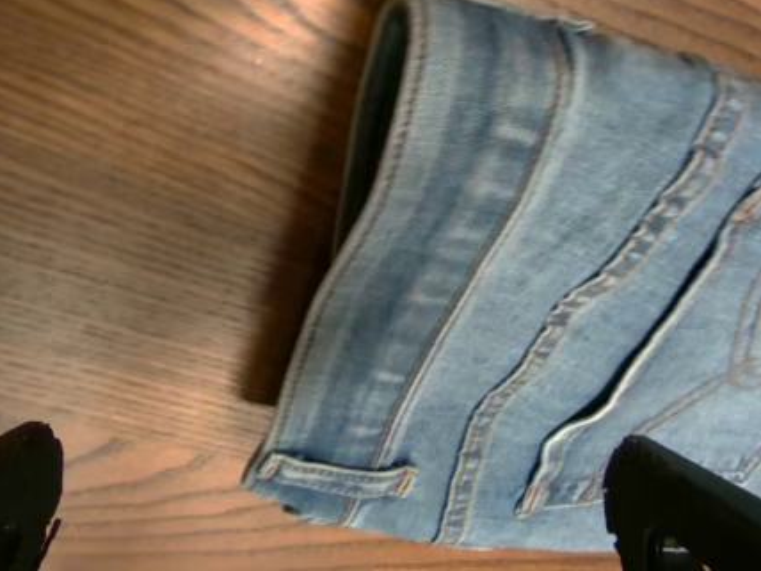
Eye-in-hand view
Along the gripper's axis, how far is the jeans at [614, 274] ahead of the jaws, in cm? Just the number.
7.1

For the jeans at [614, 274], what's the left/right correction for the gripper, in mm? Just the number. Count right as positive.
78

